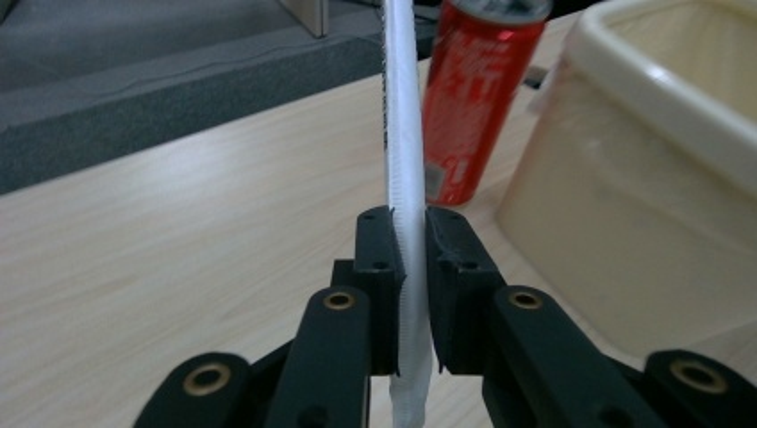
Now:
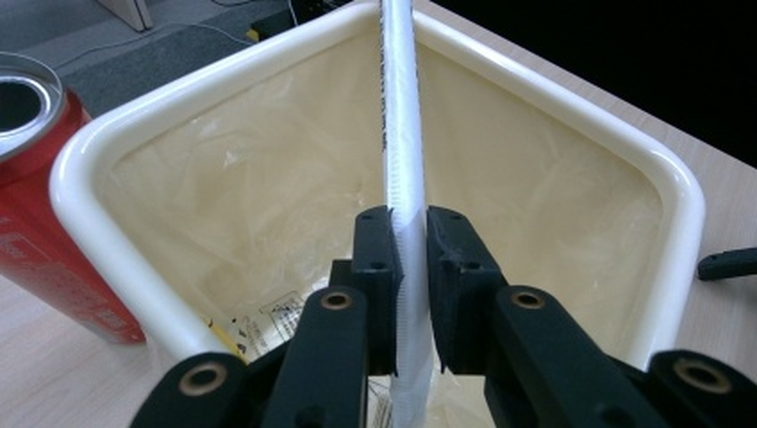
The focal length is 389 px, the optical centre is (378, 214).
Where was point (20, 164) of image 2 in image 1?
[534, 28]
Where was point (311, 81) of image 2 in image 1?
[658, 25]
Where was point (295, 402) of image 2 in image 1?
on the gripper
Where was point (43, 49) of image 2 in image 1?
[245, 42]
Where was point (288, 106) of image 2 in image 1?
[638, 40]
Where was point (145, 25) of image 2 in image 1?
[322, 33]
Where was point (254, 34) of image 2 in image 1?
hidden
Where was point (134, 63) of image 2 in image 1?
[309, 61]
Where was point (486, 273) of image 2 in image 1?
on the gripper
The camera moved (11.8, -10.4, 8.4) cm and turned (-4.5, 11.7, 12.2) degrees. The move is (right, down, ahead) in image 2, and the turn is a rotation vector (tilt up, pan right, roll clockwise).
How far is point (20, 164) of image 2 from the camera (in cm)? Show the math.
Same point in image 1: (534, 28)
Lens distortion: small
Without the rotation = (534, 28) rotated by (4.5, -11.7, -12.2) degrees = (408, -21)
Disparity in x = 408 - 20 = 388 px
Pixels from centre = 408 - 378 = 30 px
Depth = (focal length × move right - pixels from centre × move ahead) / disparity = (389 × 11.8 - 30 × 8.4) / 388 = (4590.2 - 252) / 388 = 4338.2 / 388 = 11.2 cm
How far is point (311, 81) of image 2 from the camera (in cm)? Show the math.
Same point in image 1: (658, 25)
Lens distortion: small
Without the rotation = (658, 25) rotated by (4.5, -11.7, -12.2) degrees = (517, -36)
Disparity in x = 517 - 311 = 206 px
Pixels from centre = 517 - 378 = 139 px
Depth = (focal length × move right - pixels from centre × move ahead) / disparity = (389 × 11.8 - 139 × 8.4) / 206 = (4590.2 - 1167.6) / 206 = 3422.6 / 206 = 16.6 cm
